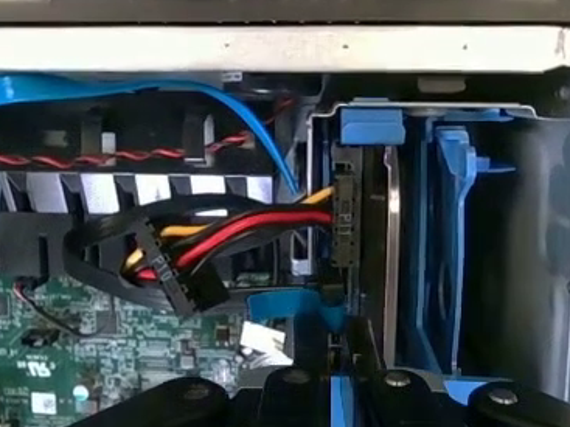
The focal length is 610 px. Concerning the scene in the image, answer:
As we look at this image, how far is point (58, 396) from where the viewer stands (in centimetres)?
33.6

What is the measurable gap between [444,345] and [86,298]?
7.77 inches

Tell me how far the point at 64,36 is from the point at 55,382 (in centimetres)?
24.1

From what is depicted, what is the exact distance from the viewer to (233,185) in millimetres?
221

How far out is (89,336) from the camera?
0.315m

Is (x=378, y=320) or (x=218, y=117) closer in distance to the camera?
(x=378, y=320)

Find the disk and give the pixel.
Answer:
[364, 253]

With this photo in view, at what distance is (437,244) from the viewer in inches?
7.99

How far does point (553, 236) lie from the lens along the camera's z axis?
182 millimetres

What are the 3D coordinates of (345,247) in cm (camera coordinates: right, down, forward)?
(1.6, 0.9, 16.1)

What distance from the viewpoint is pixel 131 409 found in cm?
9.9

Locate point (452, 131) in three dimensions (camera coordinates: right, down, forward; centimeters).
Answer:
(4.8, -2.4, 17.3)

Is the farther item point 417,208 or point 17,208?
point 17,208

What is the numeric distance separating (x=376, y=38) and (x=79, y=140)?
0.407ft

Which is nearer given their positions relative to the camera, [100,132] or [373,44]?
[373,44]

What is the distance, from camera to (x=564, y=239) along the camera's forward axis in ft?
0.562

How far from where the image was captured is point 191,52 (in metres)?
0.145
